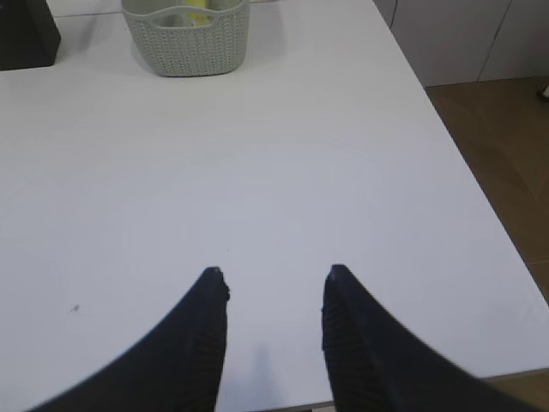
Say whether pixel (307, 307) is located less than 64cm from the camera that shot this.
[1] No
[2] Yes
2
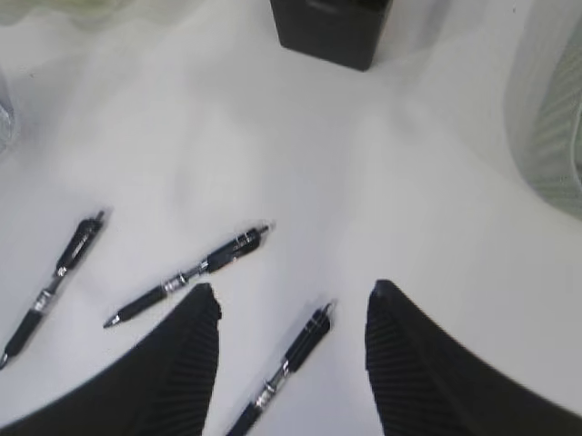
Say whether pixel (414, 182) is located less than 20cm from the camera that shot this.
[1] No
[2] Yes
1
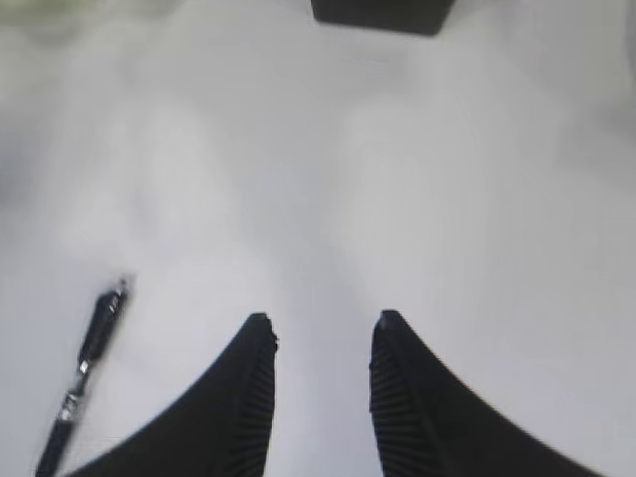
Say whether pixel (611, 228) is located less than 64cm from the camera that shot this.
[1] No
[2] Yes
2
